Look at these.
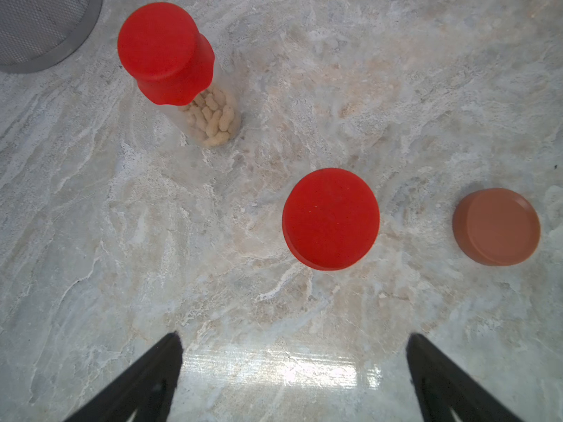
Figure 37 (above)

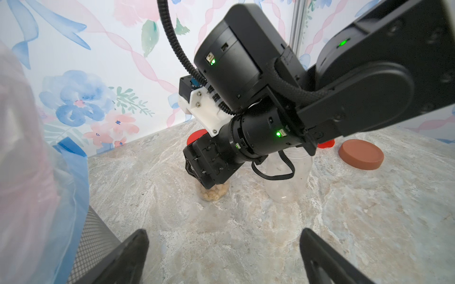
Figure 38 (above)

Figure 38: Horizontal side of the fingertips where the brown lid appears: right
